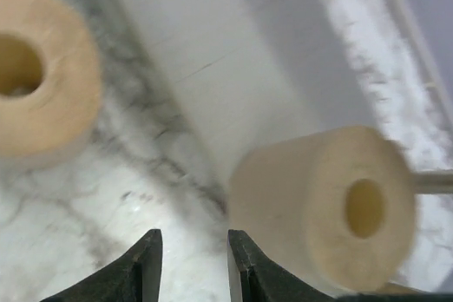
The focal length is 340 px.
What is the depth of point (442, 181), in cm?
33.2
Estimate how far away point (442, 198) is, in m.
0.53
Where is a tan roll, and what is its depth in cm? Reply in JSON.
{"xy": [325, 200], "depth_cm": 22.1}
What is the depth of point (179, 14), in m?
0.29
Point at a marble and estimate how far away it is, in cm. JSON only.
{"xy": [16, 234], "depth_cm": 30.5}
